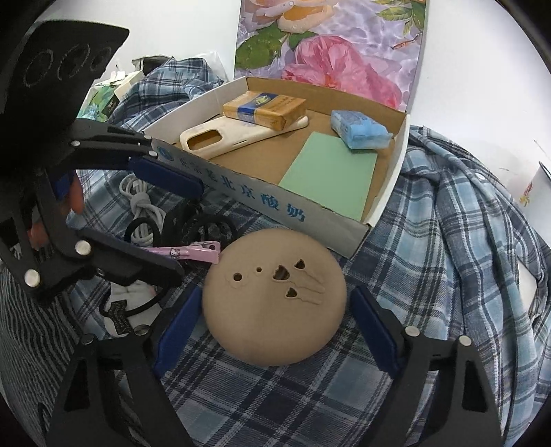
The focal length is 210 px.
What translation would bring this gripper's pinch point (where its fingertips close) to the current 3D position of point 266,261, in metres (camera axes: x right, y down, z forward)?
(-0.006, -0.019, -0.011)

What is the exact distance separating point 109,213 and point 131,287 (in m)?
0.116

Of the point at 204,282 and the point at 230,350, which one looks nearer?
the point at 230,350

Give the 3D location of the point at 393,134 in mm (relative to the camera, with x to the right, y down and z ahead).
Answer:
(139, -111, 201)

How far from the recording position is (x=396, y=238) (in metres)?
0.140

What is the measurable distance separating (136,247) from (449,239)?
202 mm

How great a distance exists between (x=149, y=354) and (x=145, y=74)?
26.31 inches

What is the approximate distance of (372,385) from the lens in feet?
0.273

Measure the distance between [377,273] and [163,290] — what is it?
133mm

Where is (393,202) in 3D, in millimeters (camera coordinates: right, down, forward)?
(103, -23, 162)

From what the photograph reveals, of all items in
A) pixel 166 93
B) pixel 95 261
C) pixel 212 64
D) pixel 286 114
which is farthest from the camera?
pixel 212 64

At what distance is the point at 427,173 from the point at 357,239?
0.420 feet

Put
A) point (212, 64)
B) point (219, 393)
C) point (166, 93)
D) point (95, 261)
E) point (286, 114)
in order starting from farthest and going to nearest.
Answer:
1. point (212, 64)
2. point (166, 93)
3. point (286, 114)
4. point (219, 393)
5. point (95, 261)

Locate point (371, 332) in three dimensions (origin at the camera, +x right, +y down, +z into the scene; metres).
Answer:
(0.044, 0.047, 0.081)

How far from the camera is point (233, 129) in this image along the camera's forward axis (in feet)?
0.685

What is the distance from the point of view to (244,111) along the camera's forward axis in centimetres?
20.4

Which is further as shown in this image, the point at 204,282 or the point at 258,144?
the point at 258,144

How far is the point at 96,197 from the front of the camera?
0.590 ft

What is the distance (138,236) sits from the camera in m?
0.139

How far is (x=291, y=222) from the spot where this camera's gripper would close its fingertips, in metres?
0.043

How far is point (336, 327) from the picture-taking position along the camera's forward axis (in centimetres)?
9.6

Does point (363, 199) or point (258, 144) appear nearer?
point (363, 199)

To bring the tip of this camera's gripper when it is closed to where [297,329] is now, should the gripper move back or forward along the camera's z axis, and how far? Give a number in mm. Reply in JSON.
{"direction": "back", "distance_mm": 35}

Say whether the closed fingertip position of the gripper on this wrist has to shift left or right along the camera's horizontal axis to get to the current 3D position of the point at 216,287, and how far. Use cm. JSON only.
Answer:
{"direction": "left", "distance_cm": 3.3}

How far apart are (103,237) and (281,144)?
0.180 m

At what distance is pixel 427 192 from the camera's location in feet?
0.506

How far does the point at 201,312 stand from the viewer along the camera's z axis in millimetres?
113
